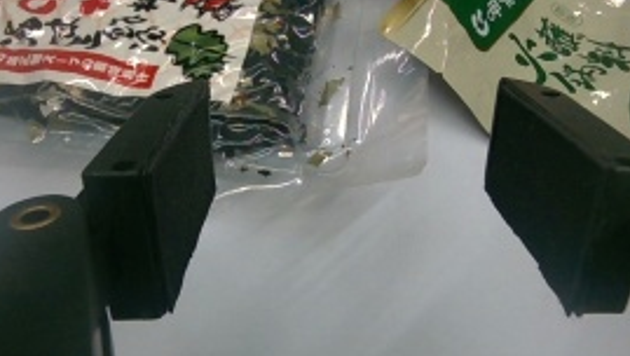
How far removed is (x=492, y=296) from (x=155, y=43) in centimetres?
17.0

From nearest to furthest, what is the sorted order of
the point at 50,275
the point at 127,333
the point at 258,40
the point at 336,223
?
the point at 50,275 < the point at 127,333 < the point at 336,223 < the point at 258,40

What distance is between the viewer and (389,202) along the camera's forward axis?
19.9cm

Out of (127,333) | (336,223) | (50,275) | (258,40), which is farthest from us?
(258,40)

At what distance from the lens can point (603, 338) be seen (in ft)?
0.573

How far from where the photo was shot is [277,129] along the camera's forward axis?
0.198 metres

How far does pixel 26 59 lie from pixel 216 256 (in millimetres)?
119

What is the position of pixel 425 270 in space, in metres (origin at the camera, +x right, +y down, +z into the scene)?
(0.040, 0.033, 0.185)

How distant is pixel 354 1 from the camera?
0.245m

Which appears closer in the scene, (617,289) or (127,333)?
(617,289)

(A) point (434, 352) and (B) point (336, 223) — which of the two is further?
(B) point (336, 223)

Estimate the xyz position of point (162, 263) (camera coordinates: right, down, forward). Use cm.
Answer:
(-2.4, 1.3, 8.1)

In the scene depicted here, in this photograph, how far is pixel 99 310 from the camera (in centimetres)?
6.2

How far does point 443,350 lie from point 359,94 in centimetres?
10.0

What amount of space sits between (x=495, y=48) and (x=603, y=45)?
5.9cm

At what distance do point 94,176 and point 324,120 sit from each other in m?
0.135

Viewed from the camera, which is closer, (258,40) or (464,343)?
(464,343)

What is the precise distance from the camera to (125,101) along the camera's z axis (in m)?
0.201

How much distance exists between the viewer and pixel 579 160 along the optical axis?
8.0cm

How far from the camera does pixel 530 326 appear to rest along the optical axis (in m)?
0.176

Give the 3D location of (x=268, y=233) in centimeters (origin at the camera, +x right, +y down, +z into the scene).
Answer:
(-1.7, 2.0, 19.0)

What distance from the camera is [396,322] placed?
0.174 m

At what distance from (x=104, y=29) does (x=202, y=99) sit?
0.486ft
